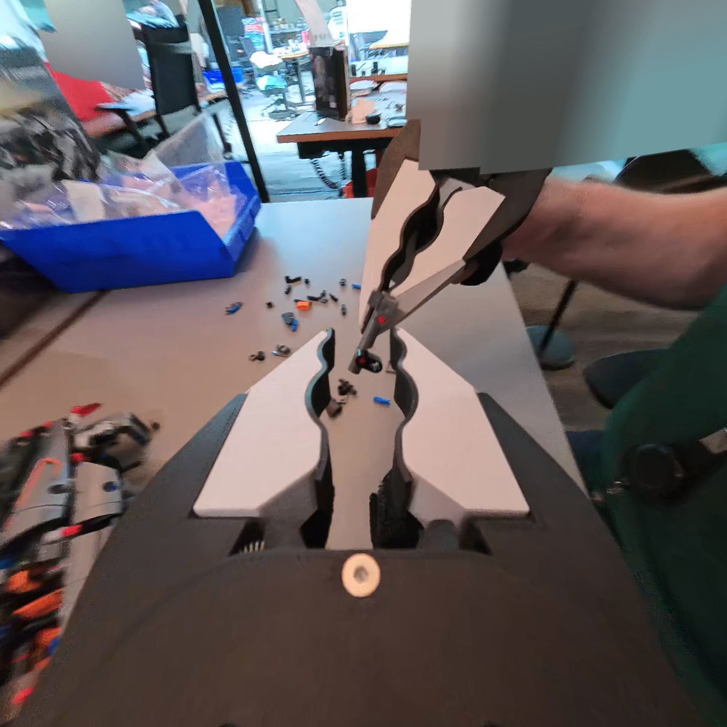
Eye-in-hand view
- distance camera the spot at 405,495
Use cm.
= 7.2
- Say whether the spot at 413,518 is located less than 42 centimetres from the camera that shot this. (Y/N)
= Y
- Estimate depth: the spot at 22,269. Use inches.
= 17.0
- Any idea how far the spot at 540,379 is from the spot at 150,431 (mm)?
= 369
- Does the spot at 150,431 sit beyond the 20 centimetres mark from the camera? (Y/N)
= Y
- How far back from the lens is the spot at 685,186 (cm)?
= 32.9
